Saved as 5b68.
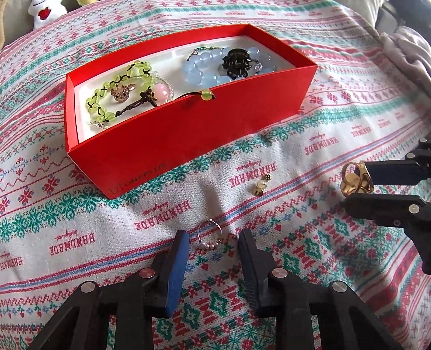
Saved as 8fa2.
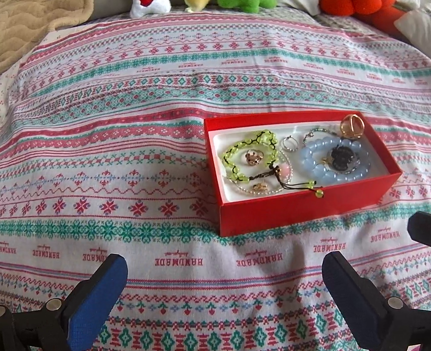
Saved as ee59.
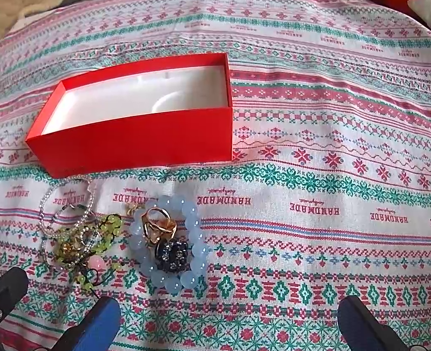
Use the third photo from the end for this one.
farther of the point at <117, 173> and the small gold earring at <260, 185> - the small gold earring at <260, 185>
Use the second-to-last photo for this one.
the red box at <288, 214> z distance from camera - 7.2 inches
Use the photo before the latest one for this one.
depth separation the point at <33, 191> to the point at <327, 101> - 3.3 inches
